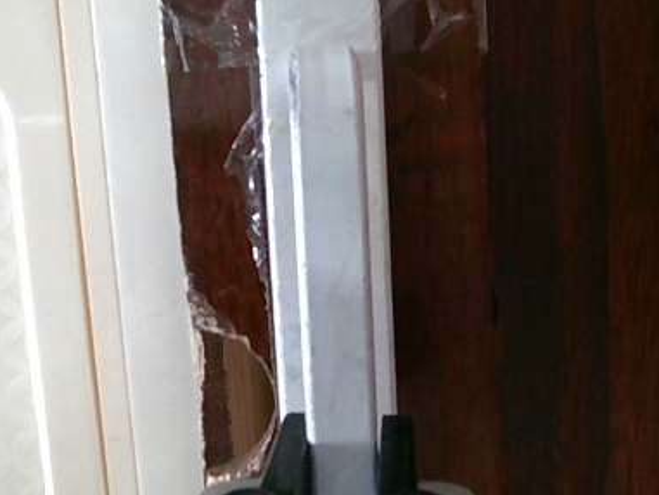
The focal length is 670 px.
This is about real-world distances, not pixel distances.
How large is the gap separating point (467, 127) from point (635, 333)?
0.140m

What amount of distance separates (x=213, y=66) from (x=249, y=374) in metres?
0.125

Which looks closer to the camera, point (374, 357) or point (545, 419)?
point (374, 357)

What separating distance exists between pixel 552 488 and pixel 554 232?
103mm

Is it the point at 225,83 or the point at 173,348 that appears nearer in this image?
the point at 225,83

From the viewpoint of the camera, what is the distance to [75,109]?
25.8cm

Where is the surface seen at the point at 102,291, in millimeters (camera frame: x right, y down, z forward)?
(-87, 16, 270)

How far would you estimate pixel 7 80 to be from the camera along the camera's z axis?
0.258 m

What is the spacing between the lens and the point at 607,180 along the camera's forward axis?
252 millimetres

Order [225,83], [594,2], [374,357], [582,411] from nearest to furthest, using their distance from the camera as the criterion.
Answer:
[374,357], [225,83], [594,2], [582,411]

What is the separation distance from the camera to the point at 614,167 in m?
0.252

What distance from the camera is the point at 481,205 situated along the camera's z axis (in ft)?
0.575

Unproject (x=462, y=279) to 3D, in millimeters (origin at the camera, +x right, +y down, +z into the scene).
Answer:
(36, 8, 178)

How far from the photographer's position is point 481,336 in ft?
0.589

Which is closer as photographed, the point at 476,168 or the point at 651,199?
the point at 476,168

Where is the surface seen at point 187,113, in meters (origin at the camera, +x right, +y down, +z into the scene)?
(-0.035, -0.034, 0.169)

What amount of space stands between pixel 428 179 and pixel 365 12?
5.1 cm

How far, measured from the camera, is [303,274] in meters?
0.140

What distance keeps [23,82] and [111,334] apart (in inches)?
4.00

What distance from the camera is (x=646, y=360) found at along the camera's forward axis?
26.1cm

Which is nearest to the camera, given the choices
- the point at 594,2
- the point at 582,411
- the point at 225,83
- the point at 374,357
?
the point at 374,357

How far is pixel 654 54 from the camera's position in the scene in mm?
246

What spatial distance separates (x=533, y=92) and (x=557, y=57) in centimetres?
1.6
